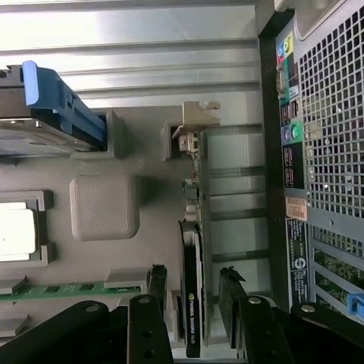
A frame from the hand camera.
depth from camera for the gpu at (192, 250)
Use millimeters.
It's roughly 198 millimeters from the lens.

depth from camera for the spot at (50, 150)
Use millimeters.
It's roughly 214 millimeters from the lens.

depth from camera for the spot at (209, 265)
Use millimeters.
It's roughly 277 millimeters from the lens.

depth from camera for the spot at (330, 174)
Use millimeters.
It's roughly 191 millimeters from the lens.

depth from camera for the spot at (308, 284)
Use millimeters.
It's roughly 270 millimeters from the lens.

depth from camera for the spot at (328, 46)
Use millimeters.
It's roughly 184 millimeters from the lens.

